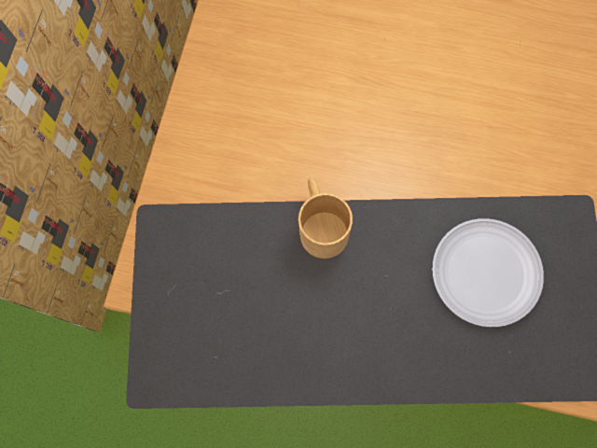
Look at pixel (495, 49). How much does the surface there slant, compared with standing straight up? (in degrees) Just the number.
90

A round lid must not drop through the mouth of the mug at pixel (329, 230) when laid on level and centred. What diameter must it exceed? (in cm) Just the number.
7

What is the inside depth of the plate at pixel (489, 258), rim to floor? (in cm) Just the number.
1

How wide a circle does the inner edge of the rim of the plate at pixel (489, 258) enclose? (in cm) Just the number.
15

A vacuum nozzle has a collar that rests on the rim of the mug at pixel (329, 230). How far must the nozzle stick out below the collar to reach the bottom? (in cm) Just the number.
8

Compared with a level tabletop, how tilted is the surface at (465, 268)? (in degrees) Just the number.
0

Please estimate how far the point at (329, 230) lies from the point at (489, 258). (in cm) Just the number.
23

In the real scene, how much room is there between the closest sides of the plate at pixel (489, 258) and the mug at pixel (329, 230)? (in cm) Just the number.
12

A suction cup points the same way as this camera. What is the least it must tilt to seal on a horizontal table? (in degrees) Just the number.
16

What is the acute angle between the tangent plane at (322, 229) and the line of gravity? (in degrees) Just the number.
90

